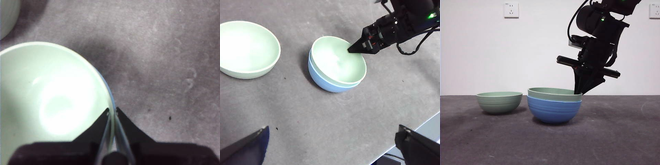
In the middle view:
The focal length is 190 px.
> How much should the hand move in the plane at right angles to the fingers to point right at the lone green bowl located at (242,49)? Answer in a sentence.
In the wrist camera view, aligning the jaws with the lone green bowl located at (242,49) takes a move of 20.1 centimetres left and 1.4 centimetres up.
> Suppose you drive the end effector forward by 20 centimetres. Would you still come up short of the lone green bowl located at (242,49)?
yes
